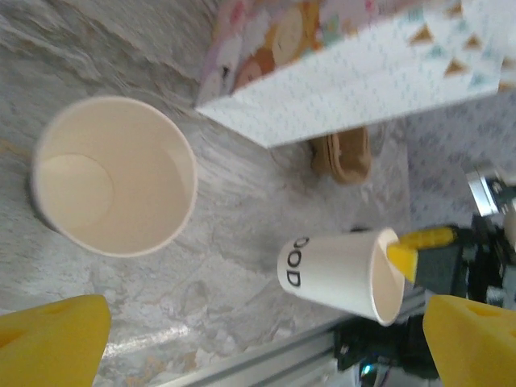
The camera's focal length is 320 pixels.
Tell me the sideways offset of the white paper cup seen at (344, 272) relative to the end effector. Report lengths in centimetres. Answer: I'd say 7.1 cm to the right.
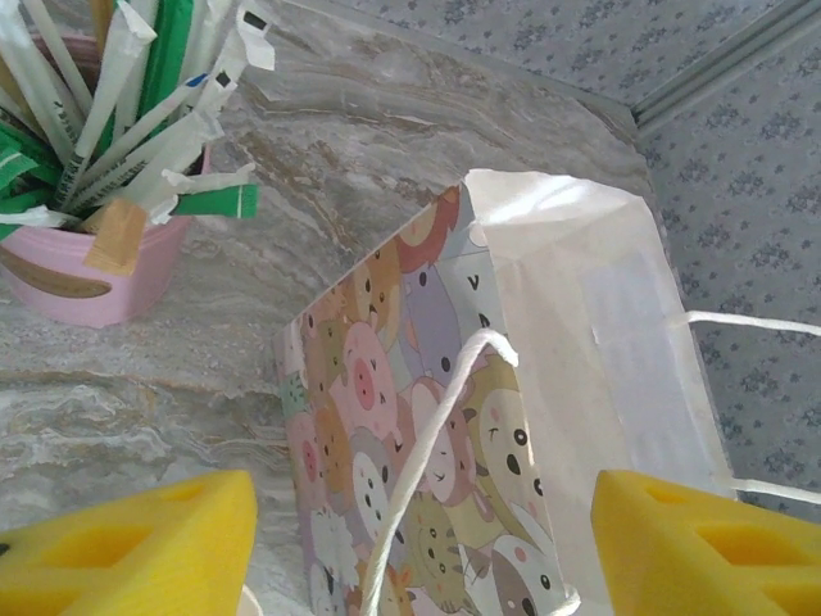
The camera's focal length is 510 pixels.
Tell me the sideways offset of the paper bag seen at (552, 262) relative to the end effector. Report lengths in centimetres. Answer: I'd say 7.0 cm to the right.
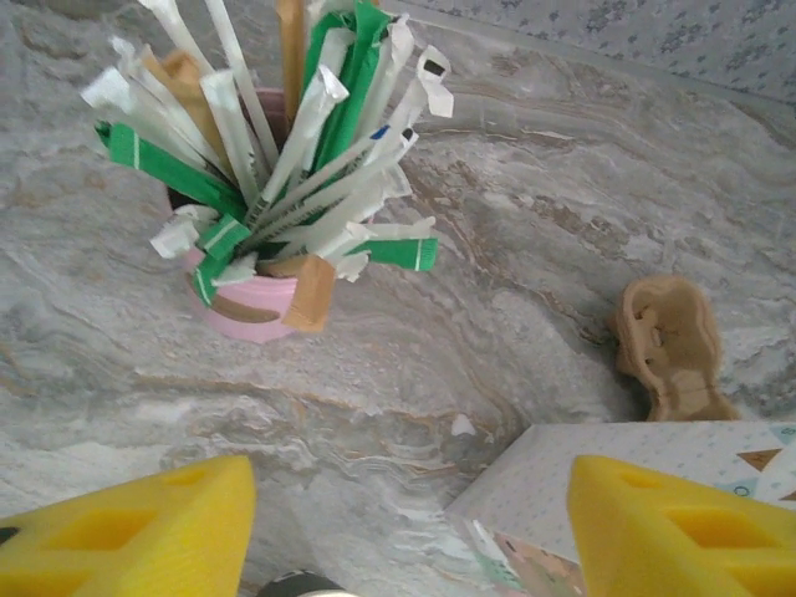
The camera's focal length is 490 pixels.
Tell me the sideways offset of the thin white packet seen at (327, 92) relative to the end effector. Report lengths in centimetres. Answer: I'd say 3.3 cm to the left.
